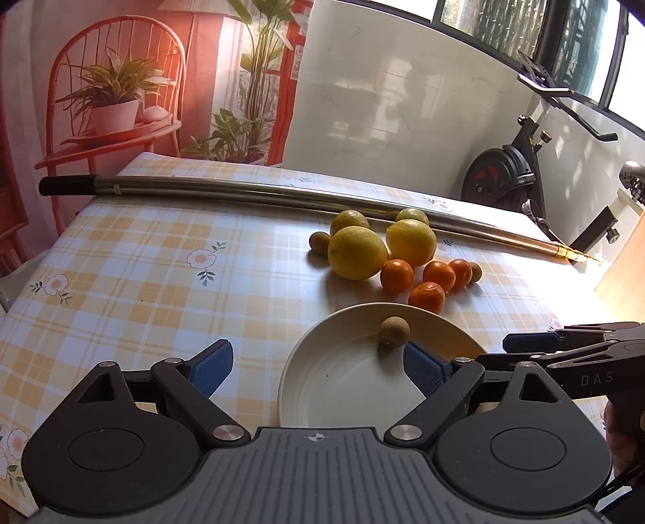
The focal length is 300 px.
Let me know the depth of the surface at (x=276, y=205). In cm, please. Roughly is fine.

40

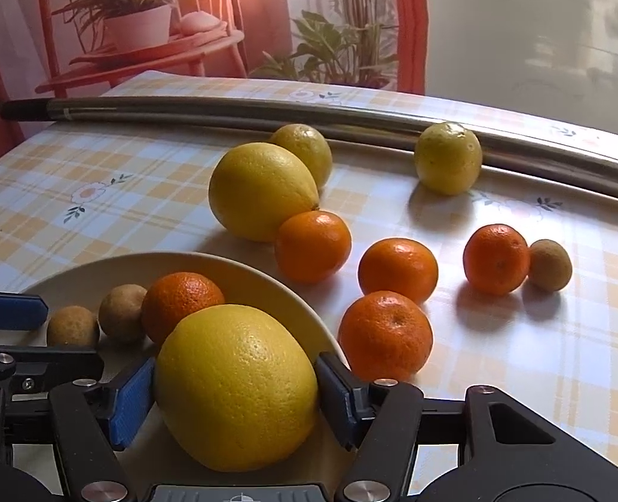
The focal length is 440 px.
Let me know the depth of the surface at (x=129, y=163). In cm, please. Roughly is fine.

36

